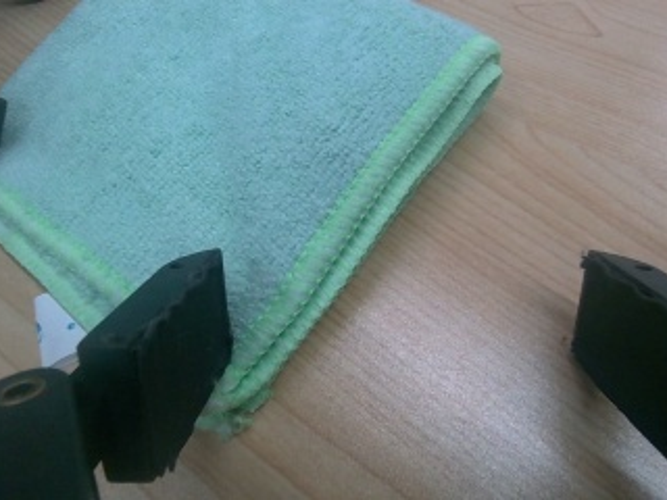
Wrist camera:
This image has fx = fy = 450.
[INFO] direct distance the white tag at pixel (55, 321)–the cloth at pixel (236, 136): 7 cm.
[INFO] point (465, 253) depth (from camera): 11 cm.
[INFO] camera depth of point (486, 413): 9 cm.
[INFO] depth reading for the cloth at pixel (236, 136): 11 cm.
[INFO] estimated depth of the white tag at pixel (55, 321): 12 cm.
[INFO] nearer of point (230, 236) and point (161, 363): Point (161, 363).
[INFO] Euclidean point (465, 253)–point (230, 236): 6 cm.
